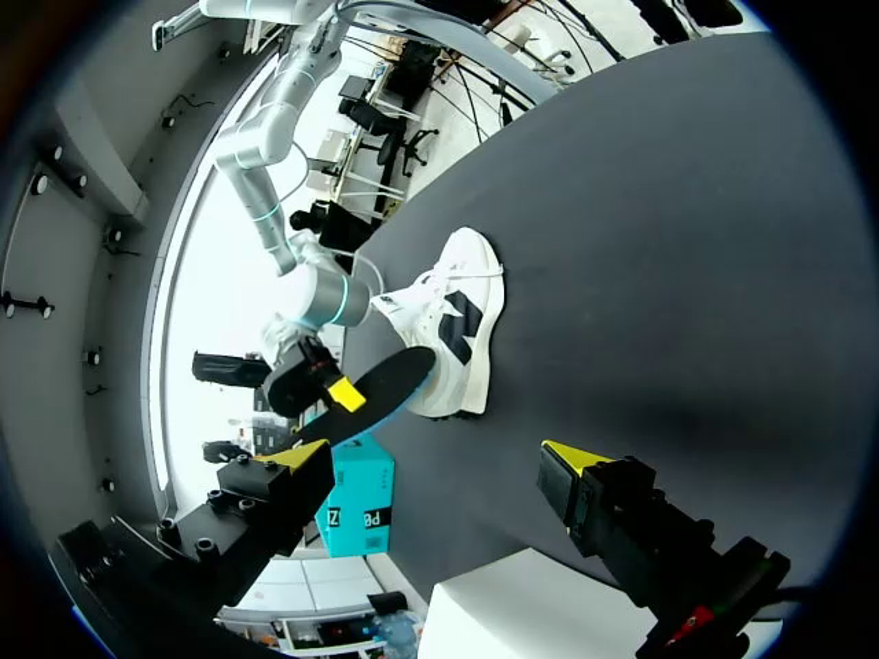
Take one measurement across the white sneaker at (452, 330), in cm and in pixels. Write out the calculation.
True span ~ 21.6 cm
Endpoints: (431, 269), (482, 412)
Span in the image = sqrt((482 - 431)**2 + (412 - 269)**2) = 152 px
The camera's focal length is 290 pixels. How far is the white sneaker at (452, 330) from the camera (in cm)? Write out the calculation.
Depth = focal length * true span / span in the image = 290 * 21.6 / 152 = 41.2 cm
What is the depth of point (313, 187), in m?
3.055
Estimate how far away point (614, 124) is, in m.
0.246
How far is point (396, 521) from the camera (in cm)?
58.4
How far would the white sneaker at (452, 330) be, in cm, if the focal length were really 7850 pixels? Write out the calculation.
Depth = focal length * true span / span in the image = 7850 * 21.6 / 152 = 1115.5 cm
